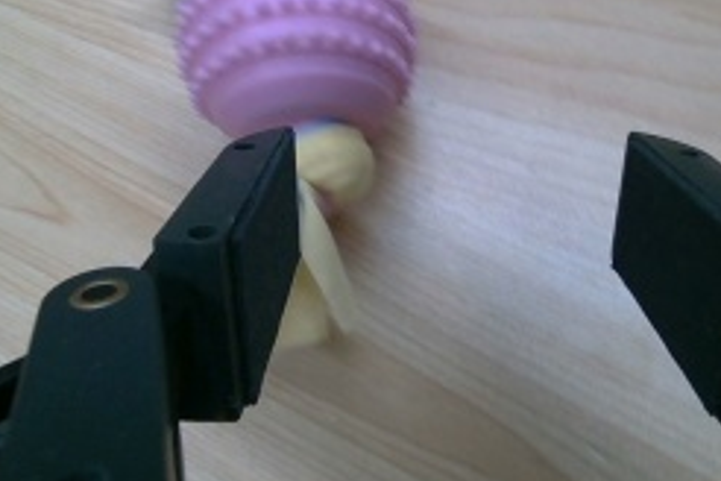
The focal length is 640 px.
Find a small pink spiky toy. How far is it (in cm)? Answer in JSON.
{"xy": [297, 30], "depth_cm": 12.9}
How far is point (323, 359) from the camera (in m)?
0.15
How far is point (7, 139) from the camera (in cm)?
17.7
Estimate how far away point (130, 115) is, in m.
0.18
